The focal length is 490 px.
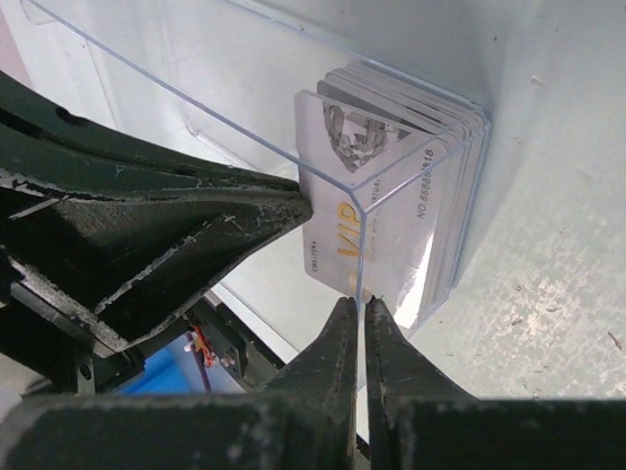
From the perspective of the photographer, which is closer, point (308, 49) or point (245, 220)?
point (245, 220)

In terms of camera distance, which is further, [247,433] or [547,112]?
[547,112]

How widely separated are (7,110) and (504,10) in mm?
134

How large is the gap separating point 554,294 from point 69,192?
0.153 metres

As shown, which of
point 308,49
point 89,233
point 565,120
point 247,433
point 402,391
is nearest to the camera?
point 247,433

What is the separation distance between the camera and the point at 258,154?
26.5 cm

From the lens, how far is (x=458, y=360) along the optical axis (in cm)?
22.1

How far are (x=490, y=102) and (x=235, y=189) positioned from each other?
8.6cm

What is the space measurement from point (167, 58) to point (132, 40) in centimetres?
3.8

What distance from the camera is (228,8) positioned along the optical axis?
221 mm

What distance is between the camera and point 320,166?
0.169 m

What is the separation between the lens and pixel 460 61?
147mm

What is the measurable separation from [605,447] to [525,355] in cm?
17.5

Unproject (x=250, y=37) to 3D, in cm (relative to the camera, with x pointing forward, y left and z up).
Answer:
(21.9, 2.6, 8.6)

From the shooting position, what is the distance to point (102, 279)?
0.161m

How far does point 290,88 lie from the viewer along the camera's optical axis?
216 mm

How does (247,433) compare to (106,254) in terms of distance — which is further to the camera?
(106,254)

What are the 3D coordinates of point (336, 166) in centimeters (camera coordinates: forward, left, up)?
(16.4, -0.8, 2.3)

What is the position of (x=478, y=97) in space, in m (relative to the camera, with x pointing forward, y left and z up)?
(0.148, -0.052, 0.043)

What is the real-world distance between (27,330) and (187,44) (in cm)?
16.8

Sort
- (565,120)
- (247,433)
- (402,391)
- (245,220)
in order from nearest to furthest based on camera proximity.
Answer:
1. (247,433)
2. (402,391)
3. (565,120)
4. (245,220)

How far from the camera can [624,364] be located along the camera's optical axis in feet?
0.505

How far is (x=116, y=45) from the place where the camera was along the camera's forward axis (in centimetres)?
32.9
